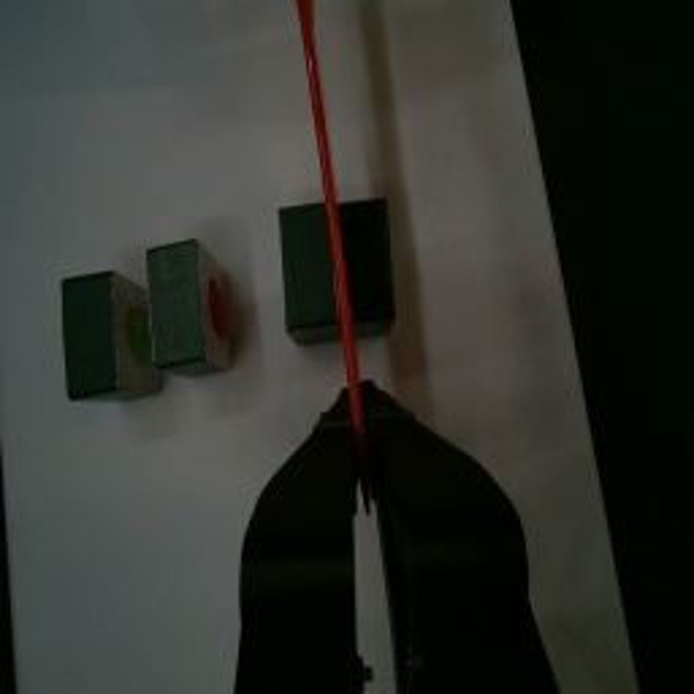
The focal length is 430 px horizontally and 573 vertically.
[request] How far is the surface at column 131, row 440 located from the surface at column 676, row 158? Use cm.
[reply] 26.1 centimetres
[request] How far is it from the surface at column 52, row 451 over to the surface at column 71, row 492? Use cm.
[reply] 1.6 centimetres
[request] Point to the white board.
[reply] column 516, row 166
